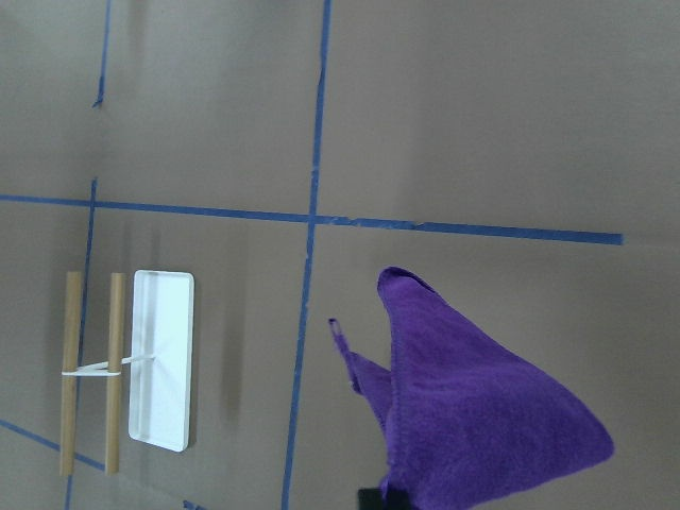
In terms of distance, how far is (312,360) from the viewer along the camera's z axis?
584 mm

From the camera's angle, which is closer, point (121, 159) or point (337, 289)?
point (337, 289)

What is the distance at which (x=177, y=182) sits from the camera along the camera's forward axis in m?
0.69

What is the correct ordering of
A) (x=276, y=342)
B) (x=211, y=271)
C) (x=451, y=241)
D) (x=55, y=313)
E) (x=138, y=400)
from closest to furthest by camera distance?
(x=451, y=241) < (x=276, y=342) < (x=211, y=271) < (x=138, y=400) < (x=55, y=313)

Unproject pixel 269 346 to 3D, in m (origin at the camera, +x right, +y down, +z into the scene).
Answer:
(-0.090, 0.117, 0.613)

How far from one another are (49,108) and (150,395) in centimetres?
51.9

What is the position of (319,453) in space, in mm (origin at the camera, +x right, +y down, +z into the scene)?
(-26, 235, 577)

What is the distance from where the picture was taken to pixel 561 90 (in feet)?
1.53

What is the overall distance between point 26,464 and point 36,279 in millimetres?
319

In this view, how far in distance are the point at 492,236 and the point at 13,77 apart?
0.90m

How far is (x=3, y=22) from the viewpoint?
0.91m

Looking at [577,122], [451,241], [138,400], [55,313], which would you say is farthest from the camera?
[55,313]

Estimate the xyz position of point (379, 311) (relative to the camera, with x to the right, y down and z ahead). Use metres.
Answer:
(0.043, 0.065, 0.545)

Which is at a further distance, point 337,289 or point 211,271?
point 211,271

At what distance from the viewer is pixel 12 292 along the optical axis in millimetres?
873

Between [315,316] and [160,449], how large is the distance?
0.32 m

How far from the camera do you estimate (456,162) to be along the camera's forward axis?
510 mm

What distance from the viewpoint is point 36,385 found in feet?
2.73

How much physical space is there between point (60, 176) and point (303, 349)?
0.54 meters

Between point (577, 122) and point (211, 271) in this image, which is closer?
point (577, 122)

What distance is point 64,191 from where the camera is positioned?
0.81 m

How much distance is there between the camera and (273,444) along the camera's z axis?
607mm

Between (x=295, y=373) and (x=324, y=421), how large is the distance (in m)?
0.07
